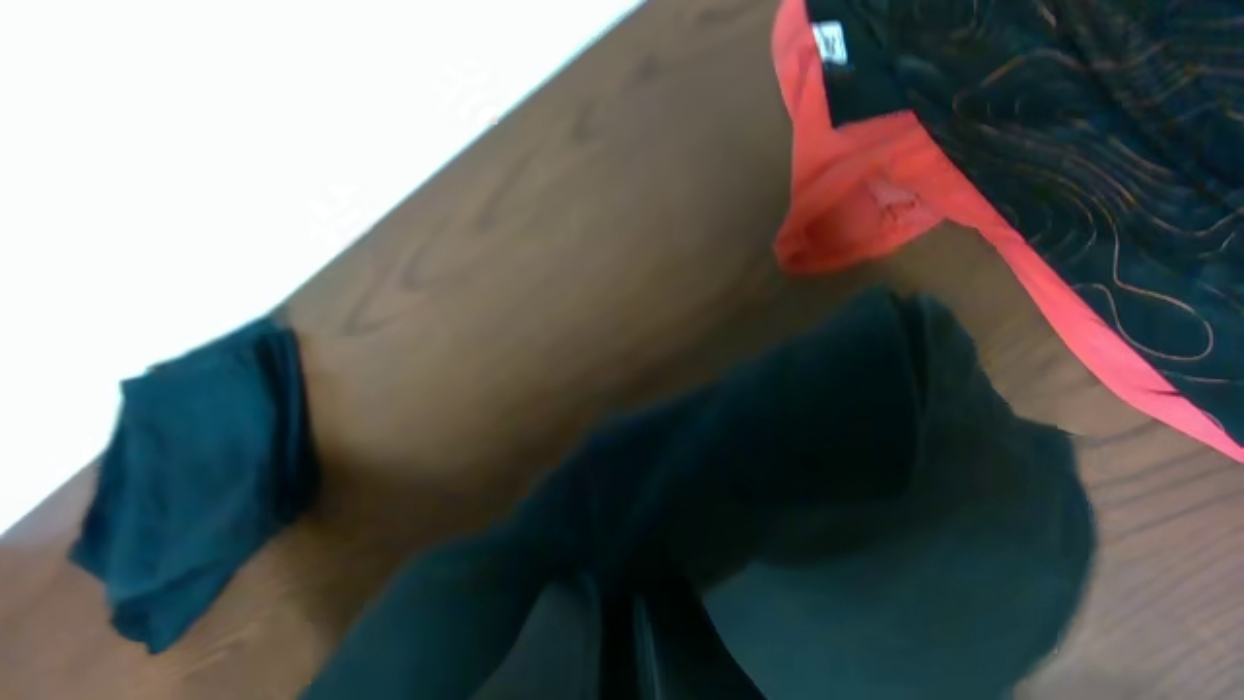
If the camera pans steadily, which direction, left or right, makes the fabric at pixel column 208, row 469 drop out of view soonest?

right

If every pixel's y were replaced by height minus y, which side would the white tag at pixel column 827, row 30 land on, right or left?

right

